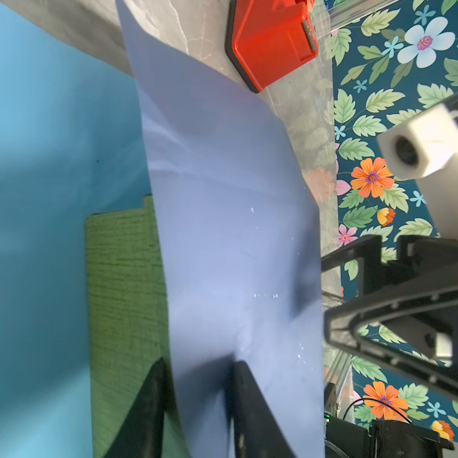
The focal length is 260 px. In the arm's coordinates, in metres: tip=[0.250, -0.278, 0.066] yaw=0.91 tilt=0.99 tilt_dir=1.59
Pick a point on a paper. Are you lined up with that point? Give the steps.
Paper: at (221, 307)
Spot straight below the gripper: (200, 378)
Error right in the image ~ 0.004 m
Error up in the image ~ 0.024 m
Image right, in the arm's axes = (cos(yaw), sin(yaw)) = (cos(0.91), sin(0.91)) = (0.614, 0.790)
Image up, in the arm's axes = (-sin(yaw), cos(yaw)) = (-0.790, 0.614)
Move = error right * image right + error up * image up = 0.004 * (0.614, 0.790) + 0.024 * (-0.790, 0.614) = (-0.017, 0.018) m
Target = tip + move = (0.250, -0.278) + (-0.017, 0.018) = (0.233, -0.260) m
Distance to move = sqrt((-0.017)**2 + 0.018**2) = 0.025 m
Lined up (within 0.02 m)? 0.025 >= 0.02, so no
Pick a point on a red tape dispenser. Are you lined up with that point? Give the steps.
Red tape dispenser: at (270, 39)
Spot straight below the gripper: (200, 378)
Error right in the image ~ 0.120 m
Error up in the image ~ 0.215 m
Image right, in the arm's axes = (cos(yaw), sin(yaw)) = (cos(0.91), sin(0.91)) = (0.614, 0.790)
Image up, in the arm's axes = (-sin(yaw), cos(yaw)) = (-0.790, 0.614)
Move = error right * image right + error up * image up = 0.120 * (0.614, 0.790) + 0.215 * (-0.790, 0.614) = (-0.096, 0.227) m
Target = tip + move = (0.250, -0.278) + (-0.096, 0.227) = (0.154, -0.051) m
Distance to move = sqrt((-0.096)**2 + 0.227**2) = 0.246 m
Lined up (within 0.02 m)? 0.246 >= 0.02, so no
